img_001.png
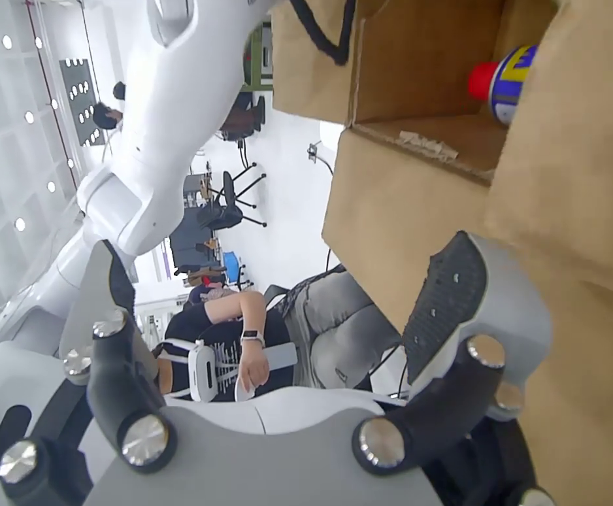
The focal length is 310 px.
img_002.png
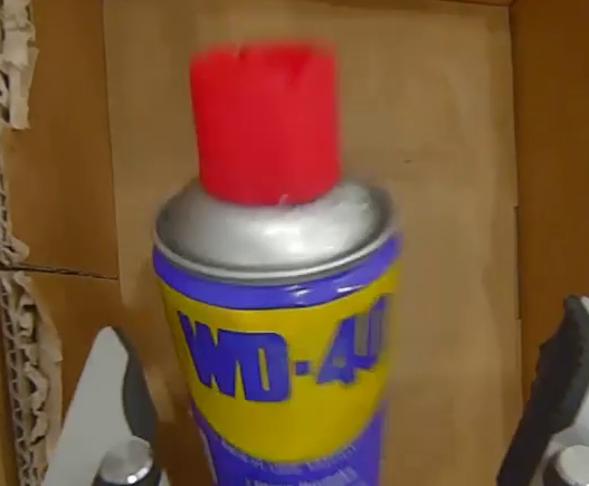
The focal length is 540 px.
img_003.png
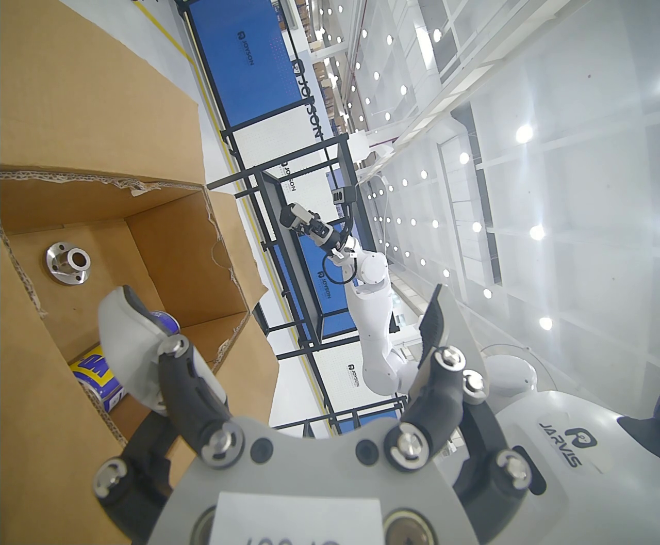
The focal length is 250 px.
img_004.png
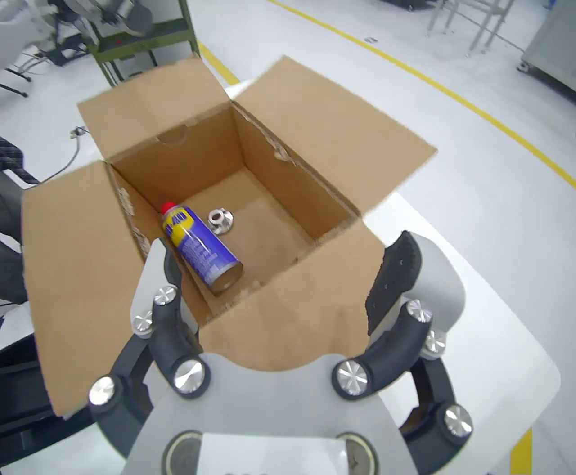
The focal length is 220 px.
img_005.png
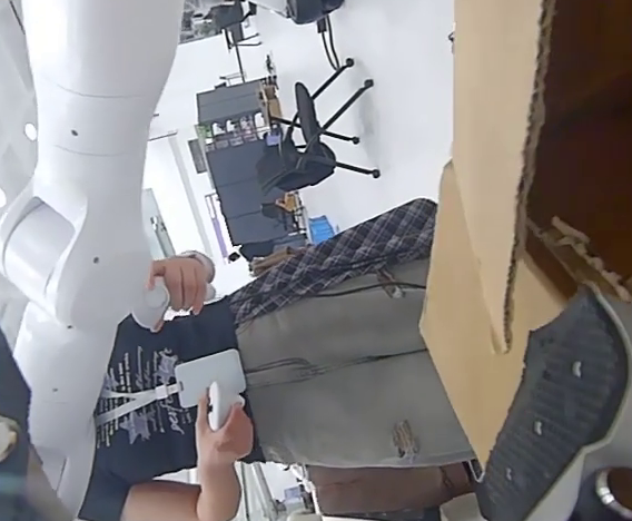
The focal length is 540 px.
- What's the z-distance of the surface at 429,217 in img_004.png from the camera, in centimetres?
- About 113.0 centimeters
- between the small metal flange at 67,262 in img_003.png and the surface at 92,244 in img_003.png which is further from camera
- The surface at 92,244 in img_003.png
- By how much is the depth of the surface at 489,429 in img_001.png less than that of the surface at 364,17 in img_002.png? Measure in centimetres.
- 21.2 centimeters
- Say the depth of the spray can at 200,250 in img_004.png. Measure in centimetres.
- About 33.9 centimeters
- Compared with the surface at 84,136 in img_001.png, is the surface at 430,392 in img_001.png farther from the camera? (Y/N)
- N
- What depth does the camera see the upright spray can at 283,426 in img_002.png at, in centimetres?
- About 12.4 centimeters
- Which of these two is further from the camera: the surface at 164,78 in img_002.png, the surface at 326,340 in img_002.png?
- The surface at 164,78 in img_002.png
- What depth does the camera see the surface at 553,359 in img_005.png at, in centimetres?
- About 9.7 centimeters
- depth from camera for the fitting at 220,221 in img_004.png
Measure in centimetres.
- About 41.3 centimeters
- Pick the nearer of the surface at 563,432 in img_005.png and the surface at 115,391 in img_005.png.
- The surface at 563,432 in img_005.png
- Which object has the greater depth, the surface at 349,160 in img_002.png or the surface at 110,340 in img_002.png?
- The surface at 349,160 in img_002.png
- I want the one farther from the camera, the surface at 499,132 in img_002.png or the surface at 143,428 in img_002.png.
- The surface at 499,132 in img_002.png
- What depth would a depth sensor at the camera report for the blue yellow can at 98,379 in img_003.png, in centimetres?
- About 24.2 centimeters
